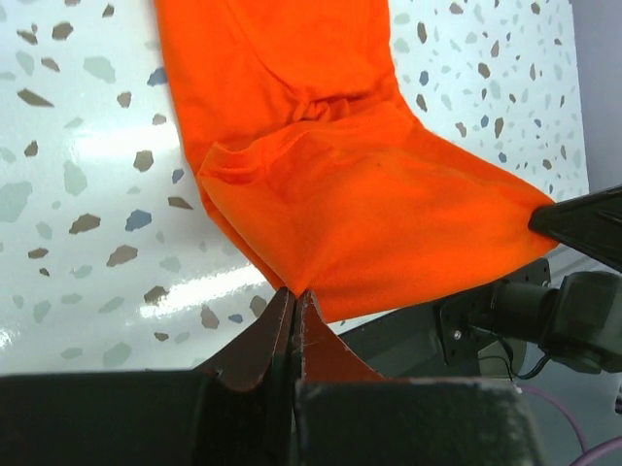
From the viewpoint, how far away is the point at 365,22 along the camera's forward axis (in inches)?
13.30

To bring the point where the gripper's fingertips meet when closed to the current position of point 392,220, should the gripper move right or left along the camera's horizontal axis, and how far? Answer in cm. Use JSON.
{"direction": "right", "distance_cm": 4.4}

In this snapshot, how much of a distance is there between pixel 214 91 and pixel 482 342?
1.245 feet

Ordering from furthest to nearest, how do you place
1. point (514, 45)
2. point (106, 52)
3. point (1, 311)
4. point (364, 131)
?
point (514, 45) → point (364, 131) → point (106, 52) → point (1, 311)

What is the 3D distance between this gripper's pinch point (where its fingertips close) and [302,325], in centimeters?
4.5

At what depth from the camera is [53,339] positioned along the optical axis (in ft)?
0.787

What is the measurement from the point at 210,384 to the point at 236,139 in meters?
0.256

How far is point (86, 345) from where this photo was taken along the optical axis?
249 mm

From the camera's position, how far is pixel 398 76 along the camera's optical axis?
0.369 metres

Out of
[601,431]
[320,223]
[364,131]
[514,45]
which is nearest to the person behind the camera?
[320,223]

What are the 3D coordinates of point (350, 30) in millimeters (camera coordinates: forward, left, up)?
(329, -29, 180)

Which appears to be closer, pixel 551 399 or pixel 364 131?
pixel 364 131

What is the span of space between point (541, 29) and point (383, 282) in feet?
1.628

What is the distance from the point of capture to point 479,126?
16.87 inches

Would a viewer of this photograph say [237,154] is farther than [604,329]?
No

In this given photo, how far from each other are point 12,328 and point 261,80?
237 millimetres

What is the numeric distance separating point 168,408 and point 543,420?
2.041 feet

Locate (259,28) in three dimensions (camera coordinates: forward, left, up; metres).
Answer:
(0.293, 0.045, 0.162)

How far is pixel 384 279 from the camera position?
0.170 meters

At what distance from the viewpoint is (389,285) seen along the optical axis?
0.171 m

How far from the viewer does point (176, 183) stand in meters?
0.273

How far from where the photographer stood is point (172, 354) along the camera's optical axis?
275 mm

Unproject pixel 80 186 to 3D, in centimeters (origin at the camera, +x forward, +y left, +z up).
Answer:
(24.4, 15.4, 3.2)

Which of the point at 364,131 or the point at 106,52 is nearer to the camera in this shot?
the point at 106,52

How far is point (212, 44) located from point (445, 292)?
237 millimetres

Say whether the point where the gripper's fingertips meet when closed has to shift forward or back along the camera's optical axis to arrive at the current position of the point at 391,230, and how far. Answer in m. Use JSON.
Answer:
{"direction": "forward", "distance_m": 0.031}

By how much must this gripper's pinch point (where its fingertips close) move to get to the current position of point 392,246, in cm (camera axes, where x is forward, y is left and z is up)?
(2.8, -4.3, 2.0)
